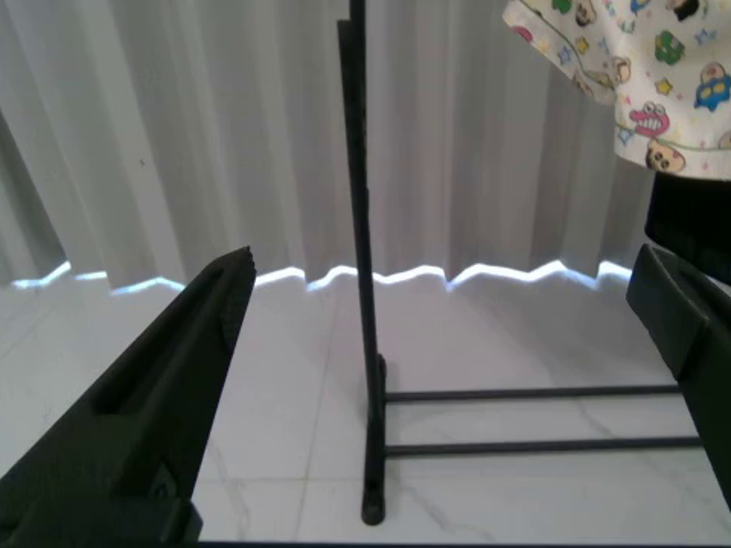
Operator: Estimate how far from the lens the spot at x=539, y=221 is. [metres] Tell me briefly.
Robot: Estimated at 1.44 meters.
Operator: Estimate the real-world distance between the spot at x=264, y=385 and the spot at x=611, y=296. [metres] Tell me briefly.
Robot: Roughly 0.98 meters in a straight line.
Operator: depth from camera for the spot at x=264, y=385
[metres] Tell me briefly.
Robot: Roughly 1.12 meters.
